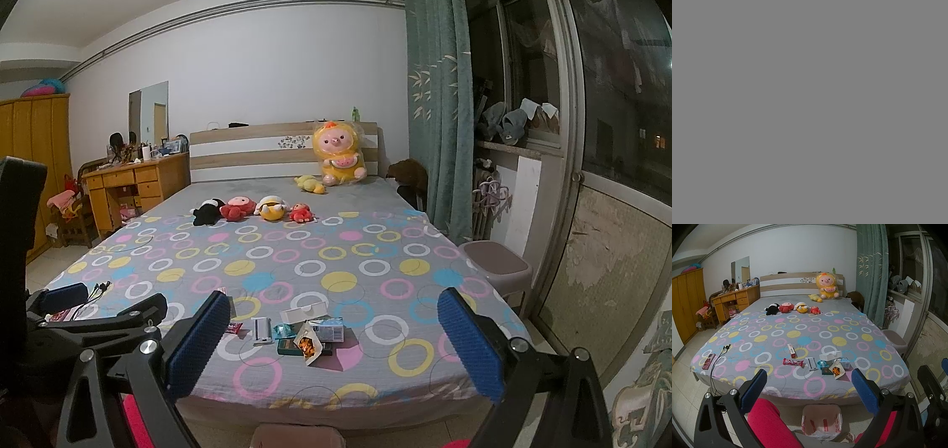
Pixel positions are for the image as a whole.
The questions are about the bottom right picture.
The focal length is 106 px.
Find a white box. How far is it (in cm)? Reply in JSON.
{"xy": [830, 355], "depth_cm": 51.6}
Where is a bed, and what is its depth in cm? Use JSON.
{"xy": [779, 334], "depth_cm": 81.9}
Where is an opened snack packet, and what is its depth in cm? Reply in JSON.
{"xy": [836, 370], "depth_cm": 47.3}
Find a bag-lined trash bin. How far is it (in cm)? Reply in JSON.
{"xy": [821, 420], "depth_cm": 62.4}
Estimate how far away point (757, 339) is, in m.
0.76
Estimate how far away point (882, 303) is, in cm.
105.4
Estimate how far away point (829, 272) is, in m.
1.81
